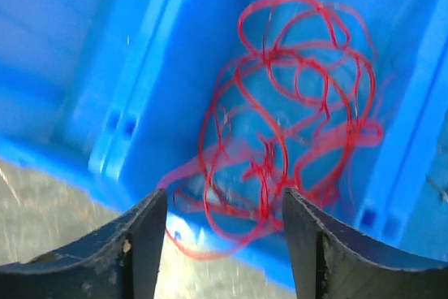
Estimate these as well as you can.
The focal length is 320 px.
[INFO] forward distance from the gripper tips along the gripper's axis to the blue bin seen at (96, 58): 20.0cm
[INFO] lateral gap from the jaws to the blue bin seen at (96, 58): left by 12.7cm
